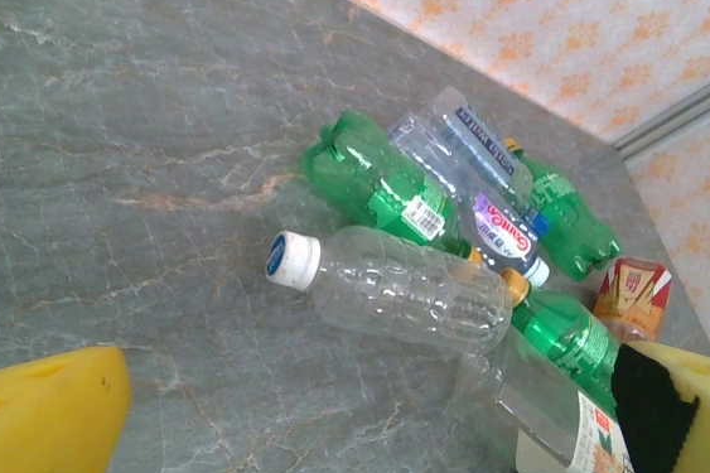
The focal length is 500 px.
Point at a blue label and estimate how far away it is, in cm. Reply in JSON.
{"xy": [465, 115], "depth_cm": 44.0}
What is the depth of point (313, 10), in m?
0.49
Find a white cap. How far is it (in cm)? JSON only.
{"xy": [295, 254], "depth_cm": 27.2}
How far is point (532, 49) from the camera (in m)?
0.69
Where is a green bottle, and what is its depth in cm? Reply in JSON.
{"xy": [355, 167], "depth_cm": 32.7}
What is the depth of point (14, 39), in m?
0.28
